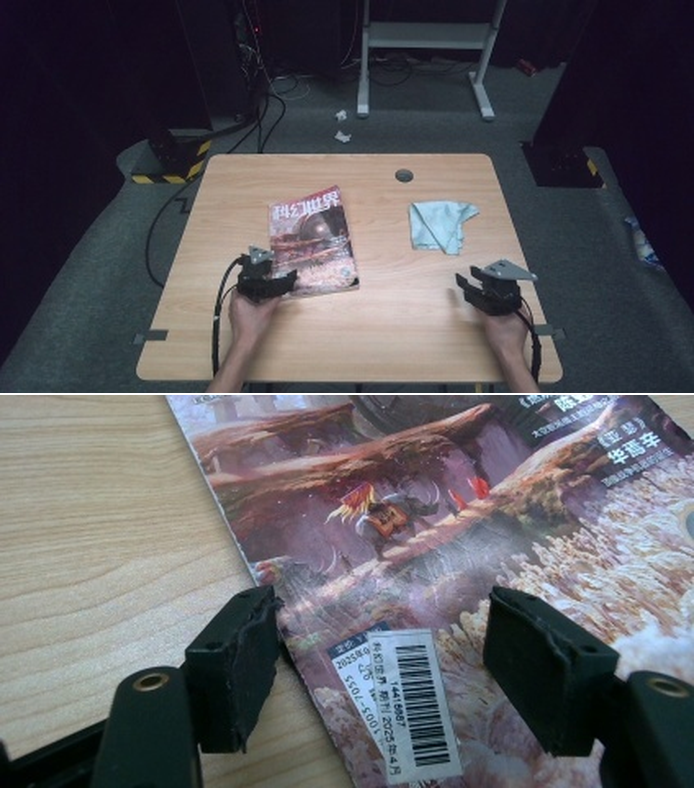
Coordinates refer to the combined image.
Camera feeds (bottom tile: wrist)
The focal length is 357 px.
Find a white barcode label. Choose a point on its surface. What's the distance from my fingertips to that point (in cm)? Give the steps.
Where the fingertips would meet: at (377, 616), depth ≈ 11.4 cm
White barcode label: at (410, 704), depth ≈ 9.9 cm
Forward = object depth - fingertip depth = 9.9 - 11.4 = -1.5 cm
Right of the fingertips ≈ 0.8 cm
Down from the fingertips ≈ 2.3 cm
Total distance = √(forward² + right² + down²) = √((-1.5)² + 0.8² + 2.3²) = 2.9 cm
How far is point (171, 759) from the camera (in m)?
0.05
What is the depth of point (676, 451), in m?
0.16
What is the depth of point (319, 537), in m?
0.12
